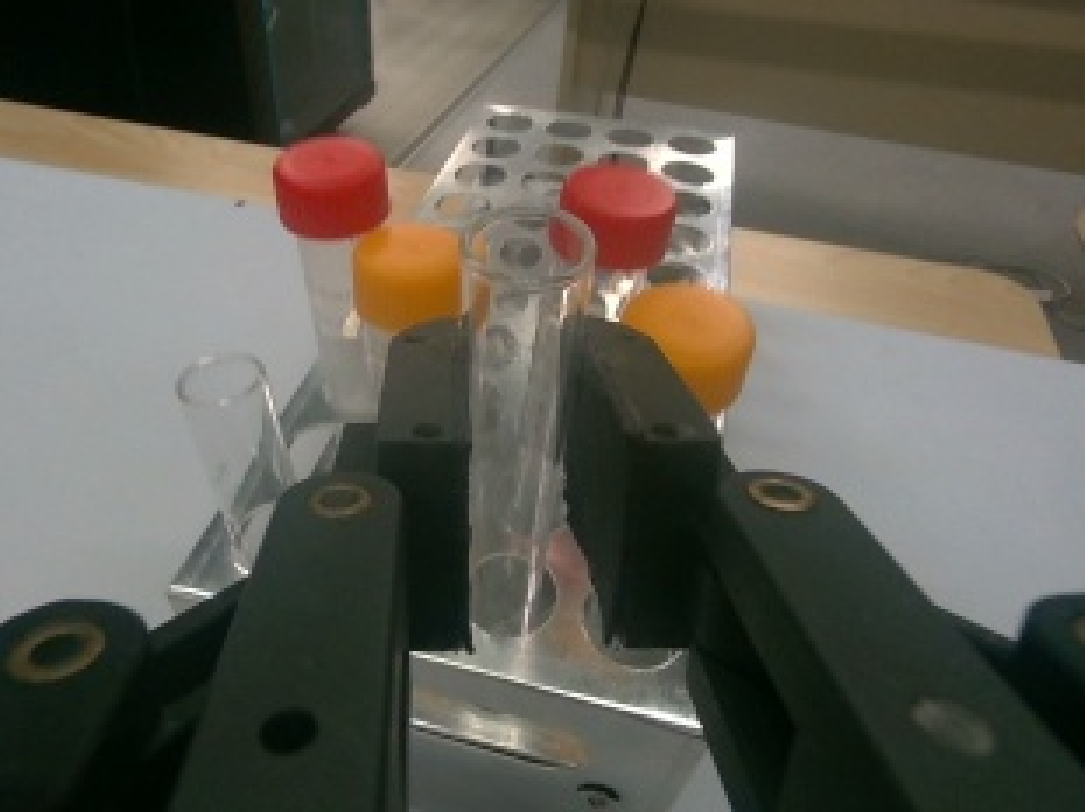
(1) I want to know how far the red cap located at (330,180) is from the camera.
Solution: Depth: 0.14 m.
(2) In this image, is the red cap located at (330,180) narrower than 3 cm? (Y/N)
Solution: Y
